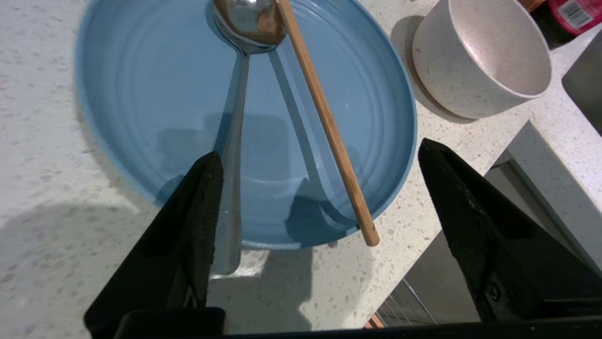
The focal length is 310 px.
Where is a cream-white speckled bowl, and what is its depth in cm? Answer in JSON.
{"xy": [473, 31], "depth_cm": 28.9}
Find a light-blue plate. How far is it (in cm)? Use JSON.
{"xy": [157, 72], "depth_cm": 17.8}
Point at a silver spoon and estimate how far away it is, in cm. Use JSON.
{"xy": [249, 22], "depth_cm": 19.3}
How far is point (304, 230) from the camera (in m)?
0.169
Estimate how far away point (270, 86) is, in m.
0.204
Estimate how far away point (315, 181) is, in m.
0.193
